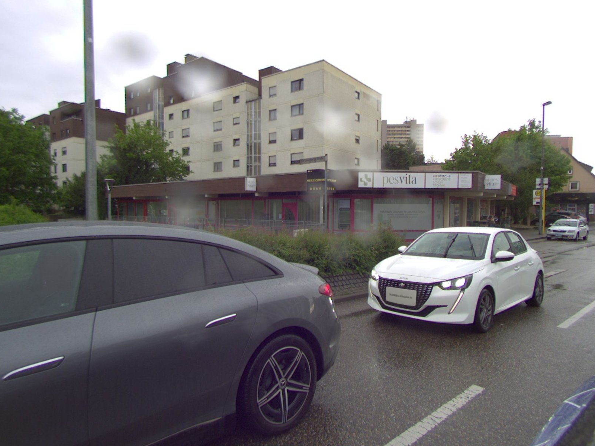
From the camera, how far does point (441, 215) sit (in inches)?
954

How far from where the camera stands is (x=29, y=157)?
34.5 metres

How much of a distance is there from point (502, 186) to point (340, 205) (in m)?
13.8

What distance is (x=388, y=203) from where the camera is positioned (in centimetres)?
2200

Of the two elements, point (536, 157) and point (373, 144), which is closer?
point (536, 157)

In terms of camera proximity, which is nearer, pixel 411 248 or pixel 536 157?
pixel 411 248

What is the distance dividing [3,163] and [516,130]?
55.6m

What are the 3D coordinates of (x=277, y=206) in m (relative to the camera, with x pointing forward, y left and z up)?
(26.17, 1.40, 1.13)

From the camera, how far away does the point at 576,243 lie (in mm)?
22285

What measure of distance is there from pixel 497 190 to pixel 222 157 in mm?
34316

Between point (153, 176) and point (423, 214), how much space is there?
36.0 m

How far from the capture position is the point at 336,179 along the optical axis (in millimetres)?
20833

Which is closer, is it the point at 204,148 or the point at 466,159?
the point at 466,159

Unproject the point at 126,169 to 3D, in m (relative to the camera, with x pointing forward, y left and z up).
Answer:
(37.58, 17.81, 5.35)

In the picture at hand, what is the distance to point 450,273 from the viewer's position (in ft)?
16.9

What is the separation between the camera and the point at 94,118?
565cm

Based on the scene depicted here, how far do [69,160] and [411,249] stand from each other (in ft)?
214

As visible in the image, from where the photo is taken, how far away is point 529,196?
3783 cm

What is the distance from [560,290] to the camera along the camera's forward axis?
28.3 ft

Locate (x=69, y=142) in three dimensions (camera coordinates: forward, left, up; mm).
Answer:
(57965, 36969, 12543)

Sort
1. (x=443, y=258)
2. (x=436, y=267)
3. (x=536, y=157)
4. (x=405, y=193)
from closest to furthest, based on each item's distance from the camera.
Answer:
1. (x=436, y=267)
2. (x=443, y=258)
3. (x=405, y=193)
4. (x=536, y=157)

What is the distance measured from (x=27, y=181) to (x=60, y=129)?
2847cm

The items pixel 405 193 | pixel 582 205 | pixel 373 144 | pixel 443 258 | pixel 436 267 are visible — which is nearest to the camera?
pixel 436 267
